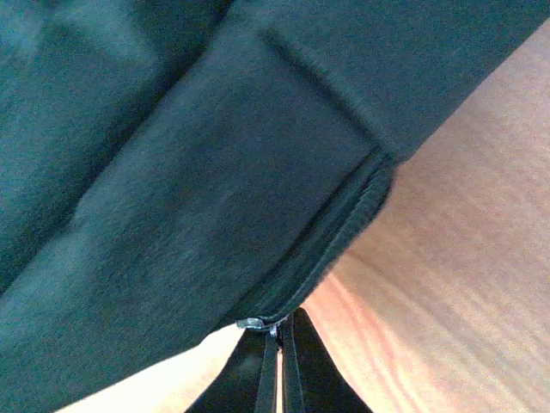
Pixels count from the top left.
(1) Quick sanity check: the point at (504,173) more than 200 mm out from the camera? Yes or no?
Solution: no
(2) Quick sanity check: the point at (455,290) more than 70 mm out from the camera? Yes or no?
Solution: yes
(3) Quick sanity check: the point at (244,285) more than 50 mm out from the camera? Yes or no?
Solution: yes
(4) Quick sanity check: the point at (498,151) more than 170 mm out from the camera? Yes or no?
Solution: no
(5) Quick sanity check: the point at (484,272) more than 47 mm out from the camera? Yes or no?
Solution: yes
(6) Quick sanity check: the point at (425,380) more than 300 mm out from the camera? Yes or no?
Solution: no
